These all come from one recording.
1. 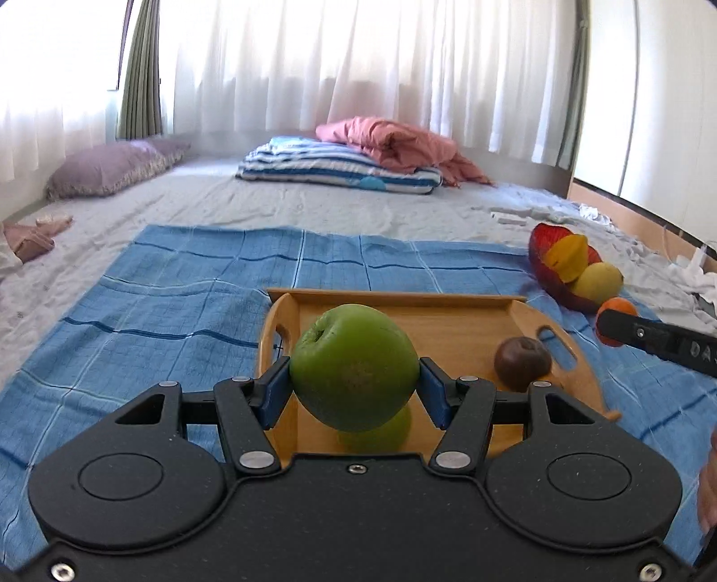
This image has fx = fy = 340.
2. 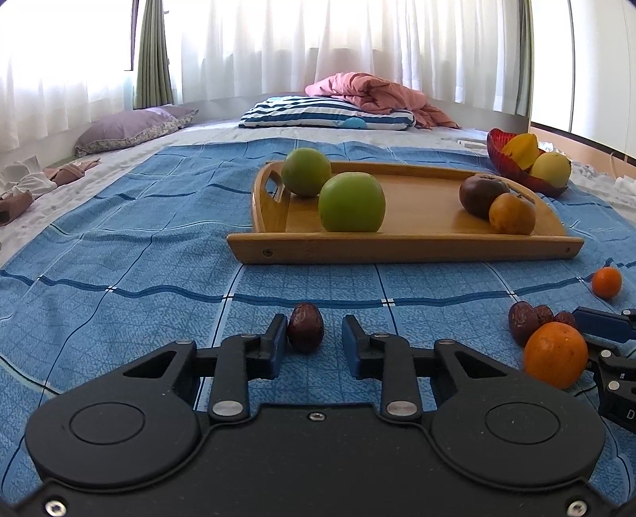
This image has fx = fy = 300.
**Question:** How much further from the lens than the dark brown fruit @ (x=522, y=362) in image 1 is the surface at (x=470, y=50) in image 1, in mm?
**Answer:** 1020

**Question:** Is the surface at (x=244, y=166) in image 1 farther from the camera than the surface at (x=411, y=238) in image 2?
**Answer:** Yes

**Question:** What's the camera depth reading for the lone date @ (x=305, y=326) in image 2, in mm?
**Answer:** 153

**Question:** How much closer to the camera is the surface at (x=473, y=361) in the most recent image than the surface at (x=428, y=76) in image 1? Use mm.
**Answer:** 1315

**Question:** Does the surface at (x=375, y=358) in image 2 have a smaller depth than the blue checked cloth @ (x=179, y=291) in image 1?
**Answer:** Yes

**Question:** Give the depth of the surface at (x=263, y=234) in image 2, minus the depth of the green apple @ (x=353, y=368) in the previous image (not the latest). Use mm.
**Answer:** 109

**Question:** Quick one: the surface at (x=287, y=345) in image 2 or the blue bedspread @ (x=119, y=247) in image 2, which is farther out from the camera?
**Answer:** blue bedspread @ (x=119, y=247) in image 2

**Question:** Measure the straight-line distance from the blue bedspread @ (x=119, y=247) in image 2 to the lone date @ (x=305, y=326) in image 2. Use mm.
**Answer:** 226

